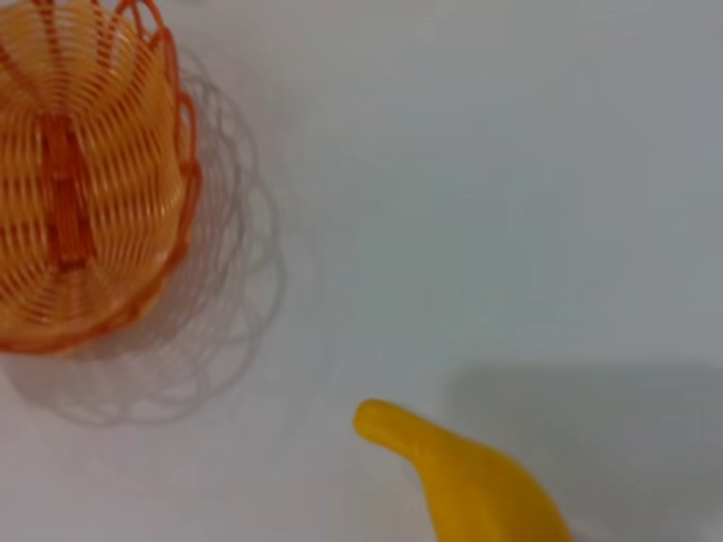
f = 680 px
Operator: From the camera, how far is the basket @ <79, 182> (millimeters)? No need to be exact. Number only.
Robot: 287
Operator: Quick one: the point at <680, 24> nearer the lens than the point at <348, 484>? Yes or no?
Robot: No
Operator: Given the point at <254, 503> and the point at <325, 106>, return the one farther from the camera.
Robot: point at <325, 106>
Operator: Distance of the point at <210, 106> from the lens (millimeters)? No need to be exact. Number only.
Robot: 311
Operator: The point at <401, 366> is how far from the camera (millimeters)? No need to be exact. Number only.
Robot: 248
Operator: How far off is the basket @ <79, 182> from the point at <254, 503> (millimeters)? No need to be exact. Number only.
Robot: 152
